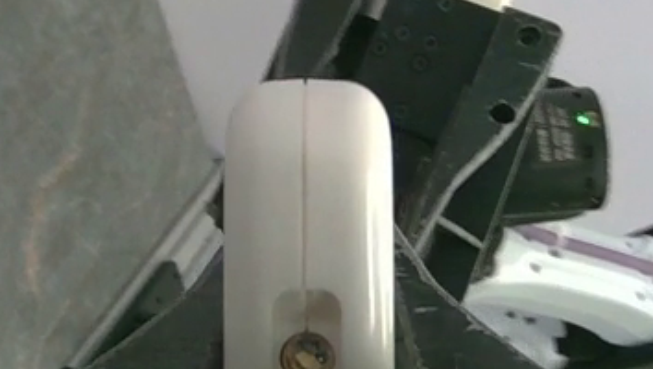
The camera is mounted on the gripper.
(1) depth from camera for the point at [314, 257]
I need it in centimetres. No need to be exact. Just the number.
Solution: 8
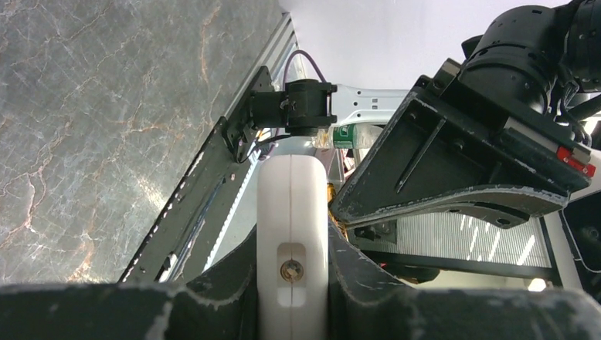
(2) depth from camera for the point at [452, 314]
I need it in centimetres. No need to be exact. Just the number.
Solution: 4
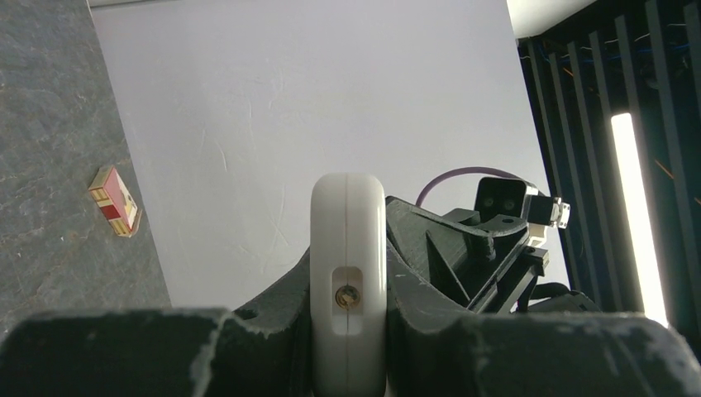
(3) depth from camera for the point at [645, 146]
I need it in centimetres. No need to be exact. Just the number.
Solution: 166
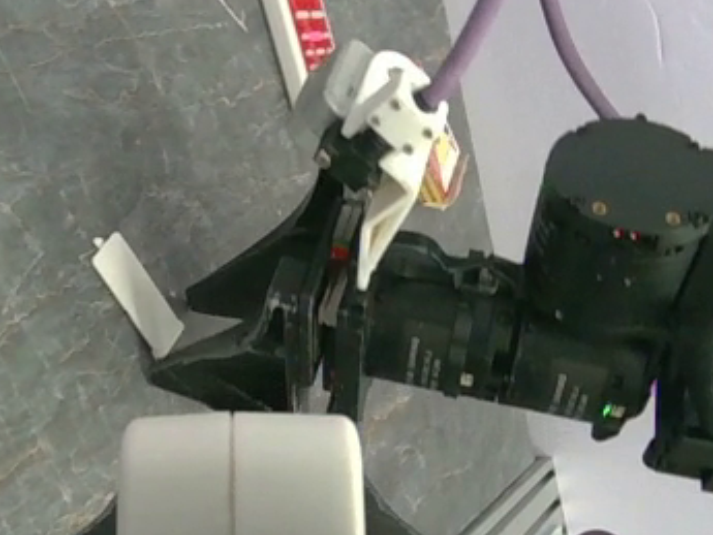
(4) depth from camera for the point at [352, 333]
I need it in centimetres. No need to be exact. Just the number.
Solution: 34
